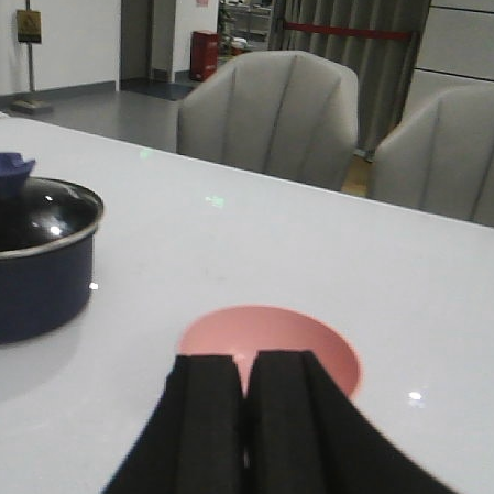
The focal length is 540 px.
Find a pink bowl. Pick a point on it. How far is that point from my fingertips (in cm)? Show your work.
Where the fingertips would meet: at (246, 394), depth: about 11.7 cm
Pink bowl: at (237, 330), depth: about 44.2 cm
Ahead = object depth - fingertip depth = 44.2 - 11.7 = 32.5 cm
Right of the fingertips: about 0.1 cm
Down from the fingertips: about 3.7 cm
Straight-line distance = sqrt(ahead^2 + right^2 + down^2) = sqrt(32.5^2 + 0.1^2 + 3.7^2) = 32.7 cm
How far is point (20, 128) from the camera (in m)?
1.084
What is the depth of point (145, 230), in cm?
70.4
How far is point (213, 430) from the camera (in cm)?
8.5
